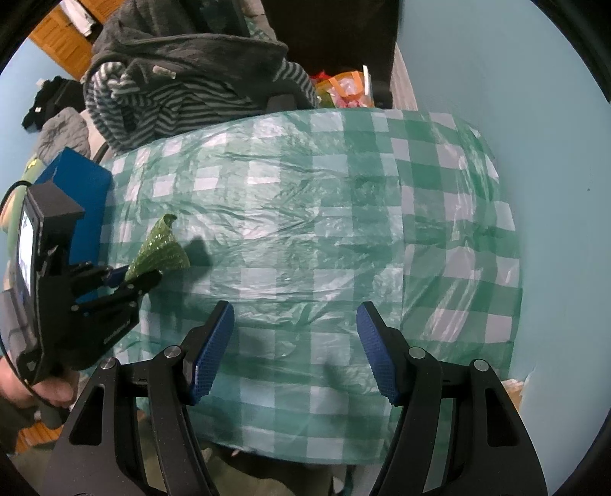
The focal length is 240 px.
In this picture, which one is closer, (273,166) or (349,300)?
(349,300)

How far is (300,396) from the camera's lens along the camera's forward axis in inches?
7.46

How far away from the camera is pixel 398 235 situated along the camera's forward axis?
201mm

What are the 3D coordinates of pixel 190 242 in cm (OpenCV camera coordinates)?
(-11.6, -0.5, 24.2)

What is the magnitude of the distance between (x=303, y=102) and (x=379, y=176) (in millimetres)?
271

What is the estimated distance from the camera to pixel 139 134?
44.3cm

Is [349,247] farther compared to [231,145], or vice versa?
[231,145]

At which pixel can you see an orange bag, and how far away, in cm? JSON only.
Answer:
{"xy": [343, 88], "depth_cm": 65.9}

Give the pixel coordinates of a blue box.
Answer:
(80, 190)

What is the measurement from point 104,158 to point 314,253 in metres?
0.660

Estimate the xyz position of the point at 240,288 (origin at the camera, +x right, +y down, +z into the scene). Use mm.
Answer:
(-54, 40, 222)

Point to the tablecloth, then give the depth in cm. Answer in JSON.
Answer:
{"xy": [325, 213], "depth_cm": 21.9}

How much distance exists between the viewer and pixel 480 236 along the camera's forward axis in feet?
0.589

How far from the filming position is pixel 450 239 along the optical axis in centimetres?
18.8

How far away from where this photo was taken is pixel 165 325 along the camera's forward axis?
9.05 inches

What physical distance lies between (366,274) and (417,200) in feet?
0.291

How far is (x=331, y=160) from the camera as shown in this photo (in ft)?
0.751

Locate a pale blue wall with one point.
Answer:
[535,114]

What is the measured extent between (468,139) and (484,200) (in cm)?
8.0

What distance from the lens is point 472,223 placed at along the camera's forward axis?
0.184 metres
